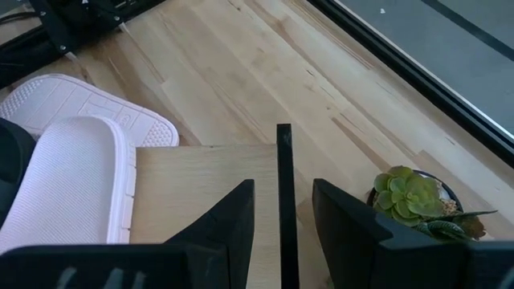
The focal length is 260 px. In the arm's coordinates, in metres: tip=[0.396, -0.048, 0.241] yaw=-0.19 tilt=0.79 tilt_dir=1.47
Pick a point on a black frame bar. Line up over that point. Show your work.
Black frame bar: at (285, 193)
Where the gripper would land: (287, 215)
Gap right in the picture ~ 0.000 m
Gap up in the picture ~ 0.015 m
Picture right, in the arm's axes = (cos(yaw), sin(yaw)) = (cos(-0.19), sin(-0.19)) = (0.982, -0.189)
Picture up, in the arm's axes = (-sin(yaw), cos(yaw)) = (0.189, 0.982)
Move = gap right * picture right + gap up * picture up = 0.000 * (0.982, -0.189) + 0.015 * (0.189, 0.982) = (0.003, 0.015) m
New position = tip + move = (0.396, -0.048) + (0.003, 0.015) = (0.399, -0.033) m
Length of the move = sqrt(0.003**2 + 0.015**2) = 0.015 m
Lined up already (within 0.02 m)? 0.015 < 0.02, so yes
